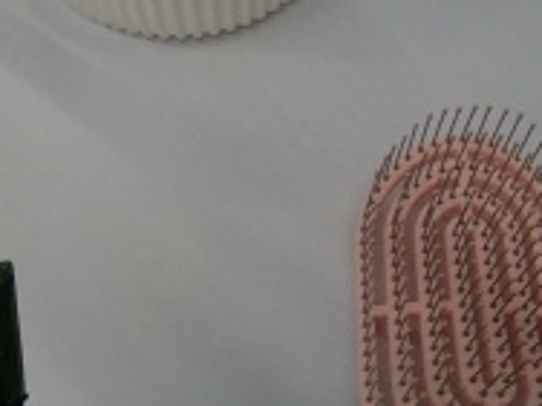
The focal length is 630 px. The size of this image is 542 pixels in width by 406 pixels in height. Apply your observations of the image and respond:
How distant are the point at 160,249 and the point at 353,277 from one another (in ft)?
0.22

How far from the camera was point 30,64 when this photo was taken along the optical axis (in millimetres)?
272

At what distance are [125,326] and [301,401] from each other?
0.06m

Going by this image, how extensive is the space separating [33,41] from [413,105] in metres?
0.17

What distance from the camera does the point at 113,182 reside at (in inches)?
9.24

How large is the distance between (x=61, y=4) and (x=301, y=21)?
0.11 meters

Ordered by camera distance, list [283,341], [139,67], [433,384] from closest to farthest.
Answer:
[433,384] < [283,341] < [139,67]

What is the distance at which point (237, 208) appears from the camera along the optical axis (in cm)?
22.6

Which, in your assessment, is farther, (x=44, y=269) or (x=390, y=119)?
(x=390, y=119)

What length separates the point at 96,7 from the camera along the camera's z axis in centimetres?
26.9

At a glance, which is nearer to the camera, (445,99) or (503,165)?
(503,165)

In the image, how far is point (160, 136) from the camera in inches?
9.69

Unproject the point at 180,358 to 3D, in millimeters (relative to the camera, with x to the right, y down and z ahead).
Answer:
(-29, 49, 195)

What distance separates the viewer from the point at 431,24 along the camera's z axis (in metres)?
0.28

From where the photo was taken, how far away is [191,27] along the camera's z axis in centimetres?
26.5

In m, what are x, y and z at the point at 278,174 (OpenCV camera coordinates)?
(0.003, -0.010, 0.233)

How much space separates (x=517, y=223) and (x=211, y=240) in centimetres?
10.2

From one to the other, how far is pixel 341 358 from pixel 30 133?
151 millimetres

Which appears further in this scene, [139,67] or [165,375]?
[139,67]

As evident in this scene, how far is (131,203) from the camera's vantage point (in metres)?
0.23

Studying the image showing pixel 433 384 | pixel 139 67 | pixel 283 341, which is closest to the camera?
pixel 433 384

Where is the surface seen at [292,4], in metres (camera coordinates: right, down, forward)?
(0.010, -0.089, 0.286)

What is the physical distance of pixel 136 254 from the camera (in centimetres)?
21.7
